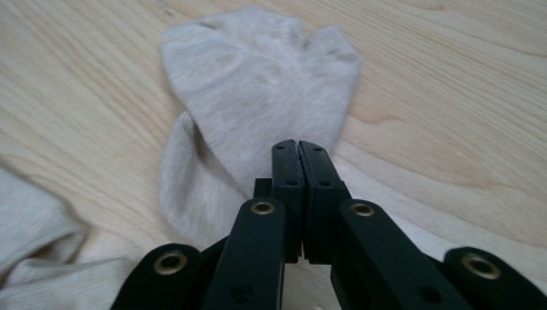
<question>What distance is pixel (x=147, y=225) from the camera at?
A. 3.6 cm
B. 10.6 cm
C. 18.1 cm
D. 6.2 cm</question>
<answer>B</answer>
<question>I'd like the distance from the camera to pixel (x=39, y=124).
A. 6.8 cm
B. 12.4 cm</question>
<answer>B</answer>
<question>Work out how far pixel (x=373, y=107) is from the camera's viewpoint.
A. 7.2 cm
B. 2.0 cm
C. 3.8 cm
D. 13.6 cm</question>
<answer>D</answer>
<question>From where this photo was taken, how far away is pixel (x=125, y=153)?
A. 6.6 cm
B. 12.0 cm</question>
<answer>B</answer>
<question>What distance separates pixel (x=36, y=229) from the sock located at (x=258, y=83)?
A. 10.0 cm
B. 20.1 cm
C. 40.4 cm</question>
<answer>A</answer>
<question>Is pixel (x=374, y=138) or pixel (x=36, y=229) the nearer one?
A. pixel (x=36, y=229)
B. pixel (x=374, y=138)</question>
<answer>A</answer>
